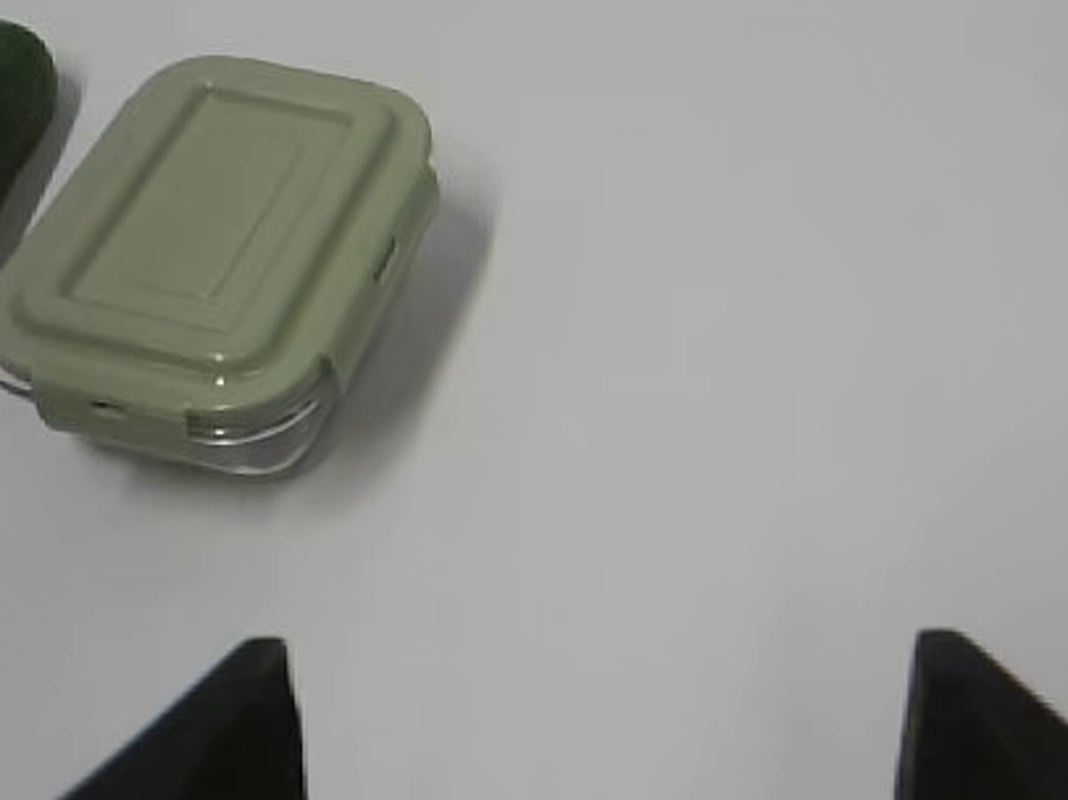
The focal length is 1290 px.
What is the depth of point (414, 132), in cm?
39.7
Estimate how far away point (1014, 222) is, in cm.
45.7
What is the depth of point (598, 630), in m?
0.366
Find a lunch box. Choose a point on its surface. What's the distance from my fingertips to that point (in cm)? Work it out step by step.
Where the fingertips would meet: pixel (596, 723), depth ≈ 12.1 cm
Lunch box: pixel (190, 309), depth ≈ 34.8 cm
Forward = object depth − fingertip depth = 34.8 − 12.1 = 22.7 cm
Right of the fingertips ≈ -11.1 cm
Down from the fingertips ≈ -6.4 cm
Distance = √(forward² + right² + down²) = √(22.7² + (-11.1)² + (-6.4)²) = 26.1 cm
